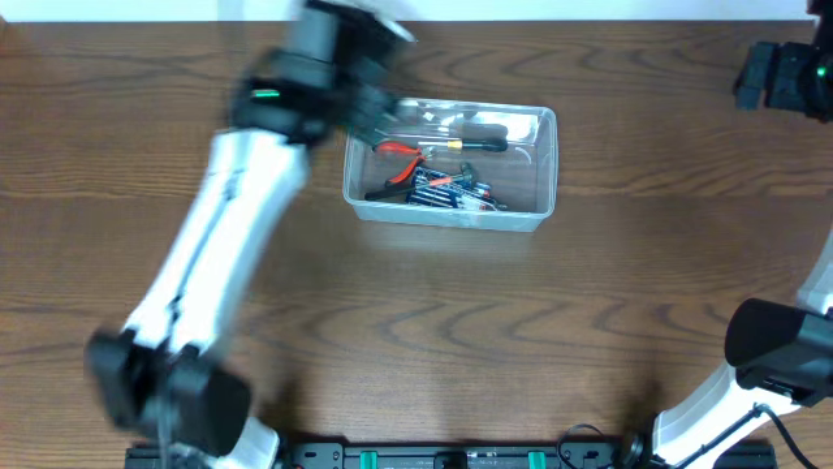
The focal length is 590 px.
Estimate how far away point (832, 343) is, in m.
0.423
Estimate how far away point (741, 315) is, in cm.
52.4
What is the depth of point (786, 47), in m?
0.592
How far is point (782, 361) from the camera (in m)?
0.462
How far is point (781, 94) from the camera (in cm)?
59.8
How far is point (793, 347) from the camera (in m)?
0.434
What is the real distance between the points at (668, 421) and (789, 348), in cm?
26.3
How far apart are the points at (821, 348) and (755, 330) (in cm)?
6.5
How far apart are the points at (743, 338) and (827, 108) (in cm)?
25.5
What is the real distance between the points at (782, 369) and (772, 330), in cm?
4.0
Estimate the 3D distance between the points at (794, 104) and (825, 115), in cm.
3.2
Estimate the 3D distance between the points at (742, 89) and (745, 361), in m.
0.300
